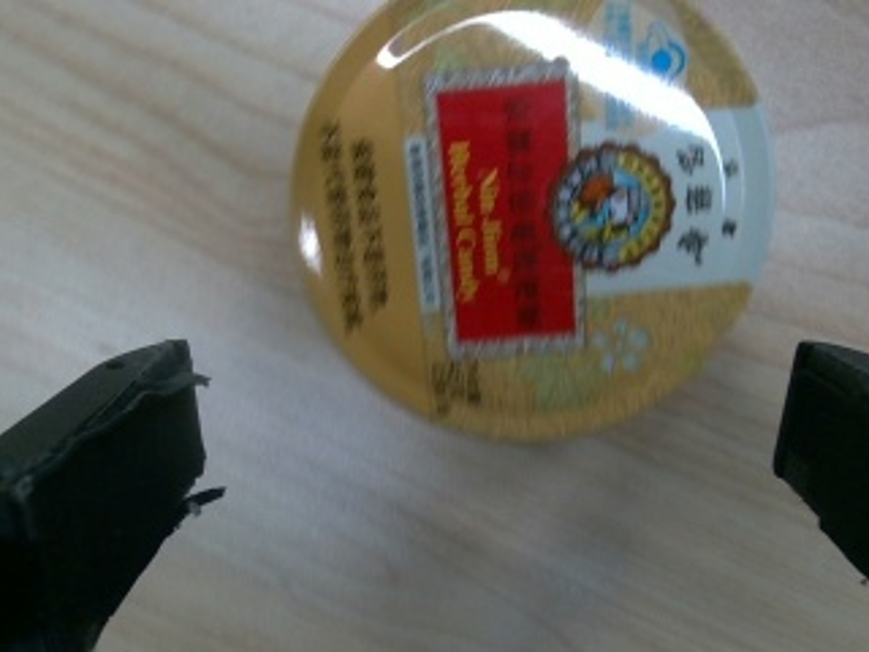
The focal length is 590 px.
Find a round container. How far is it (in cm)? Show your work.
Position in the image: (533, 169)
Edge pixels: (294, 220), (769, 220)
Size in pixels = 769 − 294 = 475 px
Real size ≈ 6.8 cm
Distance = focal length × real size ÷ size in pixels = 590 × 6.8 ÷ 475 = 8.4 cm
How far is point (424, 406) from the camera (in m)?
0.091
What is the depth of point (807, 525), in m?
0.121
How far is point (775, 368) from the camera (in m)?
0.113
